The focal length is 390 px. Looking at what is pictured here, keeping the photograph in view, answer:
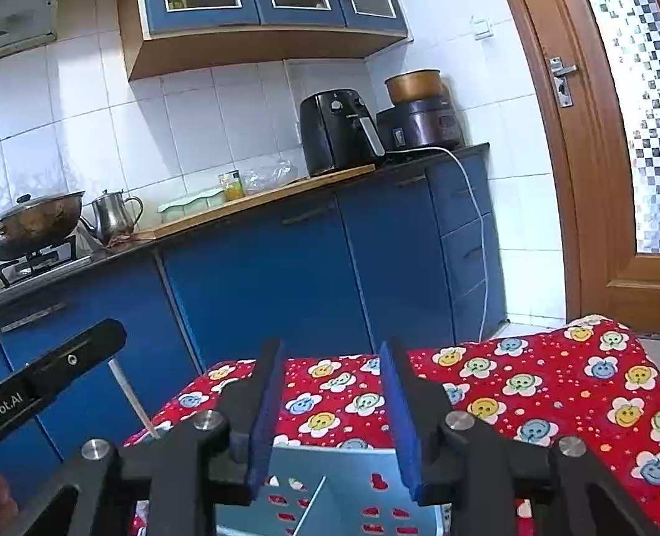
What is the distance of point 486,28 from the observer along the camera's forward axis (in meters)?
1.152

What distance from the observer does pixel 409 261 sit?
3.753ft

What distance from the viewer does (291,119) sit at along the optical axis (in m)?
1.433

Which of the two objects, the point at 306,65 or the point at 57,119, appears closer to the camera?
the point at 57,119

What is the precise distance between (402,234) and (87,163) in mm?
1014

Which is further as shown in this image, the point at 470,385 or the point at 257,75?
the point at 257,75

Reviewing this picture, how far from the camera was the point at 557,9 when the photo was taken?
911 mm

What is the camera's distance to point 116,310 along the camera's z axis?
65.7 centimetres

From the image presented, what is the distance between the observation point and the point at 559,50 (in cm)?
98.4

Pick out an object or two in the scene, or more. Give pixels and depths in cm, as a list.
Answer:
- pale blue slotted utensil basket (367,505): 18.9 cm
- red smiley-flower cloth (548,399): 29.5 cm

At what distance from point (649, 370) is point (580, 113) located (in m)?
1.126

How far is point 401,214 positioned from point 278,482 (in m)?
0.979

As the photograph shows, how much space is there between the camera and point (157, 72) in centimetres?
108.1

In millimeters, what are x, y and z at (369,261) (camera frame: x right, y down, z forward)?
(107, -17, 1043)

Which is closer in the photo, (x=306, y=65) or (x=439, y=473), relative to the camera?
(x=439, y=473)

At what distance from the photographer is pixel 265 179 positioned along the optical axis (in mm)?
1139

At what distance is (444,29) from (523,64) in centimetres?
37.2

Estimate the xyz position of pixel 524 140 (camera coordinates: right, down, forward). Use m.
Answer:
(0.726, -0.467, 1.236)
